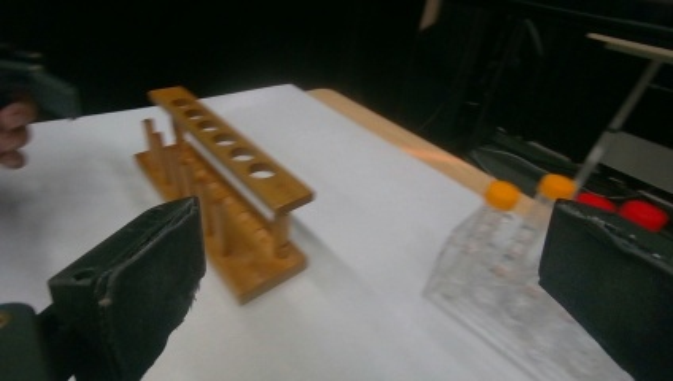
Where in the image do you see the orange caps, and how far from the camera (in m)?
(502, 194), 0.226 m

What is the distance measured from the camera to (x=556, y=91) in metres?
1.886

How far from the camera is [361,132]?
21.51 inches

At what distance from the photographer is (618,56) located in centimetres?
165.6

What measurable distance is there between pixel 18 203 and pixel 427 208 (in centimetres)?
42.2

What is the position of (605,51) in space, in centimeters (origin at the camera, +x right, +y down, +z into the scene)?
(132.3, -68.0, 168.1)

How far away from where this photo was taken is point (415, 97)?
1613 mm

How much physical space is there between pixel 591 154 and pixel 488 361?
1541mm

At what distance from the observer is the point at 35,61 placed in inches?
10.86

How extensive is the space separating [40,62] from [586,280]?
37.7 centimetres

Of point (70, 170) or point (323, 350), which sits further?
point (70, 170)

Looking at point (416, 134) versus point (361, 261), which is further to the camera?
point (416, 134)

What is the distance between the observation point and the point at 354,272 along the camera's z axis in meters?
0.313

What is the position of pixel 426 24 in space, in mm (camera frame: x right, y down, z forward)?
(377, -691, 1436)

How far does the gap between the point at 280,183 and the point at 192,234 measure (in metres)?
0.185

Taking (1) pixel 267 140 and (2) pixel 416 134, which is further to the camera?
(2) pixel 416 134

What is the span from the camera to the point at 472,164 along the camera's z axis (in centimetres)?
180.5

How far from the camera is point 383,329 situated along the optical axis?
10.64 inches
